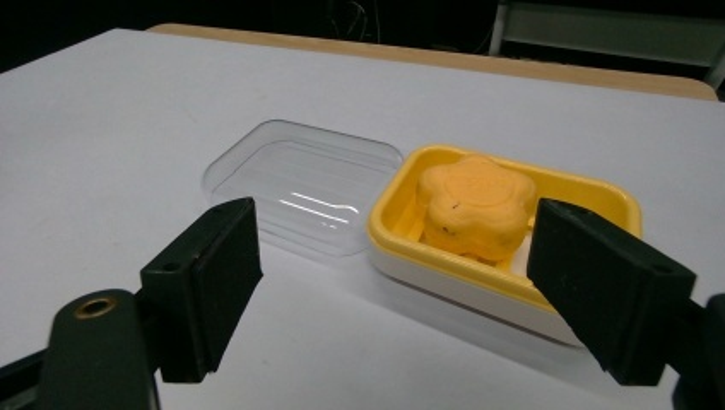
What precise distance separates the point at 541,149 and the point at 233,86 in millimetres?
314

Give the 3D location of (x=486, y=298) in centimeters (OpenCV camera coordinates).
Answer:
(5.9, 4.4, 17.5)

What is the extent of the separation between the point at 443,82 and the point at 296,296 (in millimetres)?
273

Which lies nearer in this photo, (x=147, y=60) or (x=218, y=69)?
(x=218, y=69)

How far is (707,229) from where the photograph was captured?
0.224m

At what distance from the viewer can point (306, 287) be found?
21.0 centimetres

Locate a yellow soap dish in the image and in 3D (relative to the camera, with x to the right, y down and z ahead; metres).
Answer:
(599, 188), at (0.132, -0.009, 0.205)

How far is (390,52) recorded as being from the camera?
48.5cm

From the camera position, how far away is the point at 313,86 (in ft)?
1.284

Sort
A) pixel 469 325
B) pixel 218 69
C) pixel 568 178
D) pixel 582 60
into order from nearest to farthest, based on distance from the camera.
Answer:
pixel 469 325
pixel 568 178
pixel 218 69
pixel 582 60

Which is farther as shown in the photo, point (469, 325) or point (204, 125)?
point (204, 125)

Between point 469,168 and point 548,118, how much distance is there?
16.2 centimetres

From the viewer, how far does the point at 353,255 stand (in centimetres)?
22.5

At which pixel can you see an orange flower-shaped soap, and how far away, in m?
(474,205), 0.186 m

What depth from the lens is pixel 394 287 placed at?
0.678ft

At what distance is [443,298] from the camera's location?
201 millimetres

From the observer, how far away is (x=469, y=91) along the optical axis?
1.193ft

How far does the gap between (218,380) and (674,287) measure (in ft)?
0.591

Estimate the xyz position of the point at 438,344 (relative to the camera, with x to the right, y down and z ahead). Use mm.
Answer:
(38, 69, 182)
